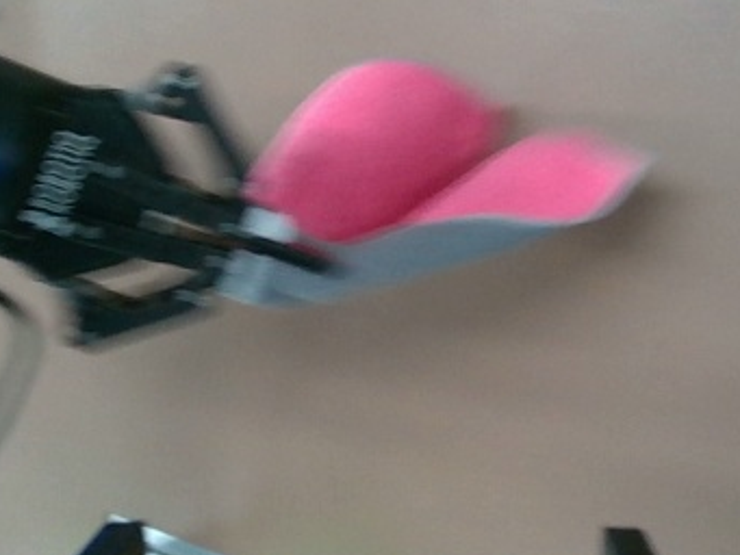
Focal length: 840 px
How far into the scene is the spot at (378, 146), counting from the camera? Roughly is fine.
About 518 millimeters from the camera.

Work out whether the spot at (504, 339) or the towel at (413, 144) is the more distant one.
The spot at (504, 339) is the farther one.

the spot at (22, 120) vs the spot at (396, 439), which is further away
The spot at (396, 439), I'd say.

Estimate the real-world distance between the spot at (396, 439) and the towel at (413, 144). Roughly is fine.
Close to 255 millimeters.

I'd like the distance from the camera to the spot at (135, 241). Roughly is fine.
362 millimeters from the camera.

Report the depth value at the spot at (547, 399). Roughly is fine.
600 millimeters from the camera.

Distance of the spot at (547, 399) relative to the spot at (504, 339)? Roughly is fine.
Looks like 53 millimeters.

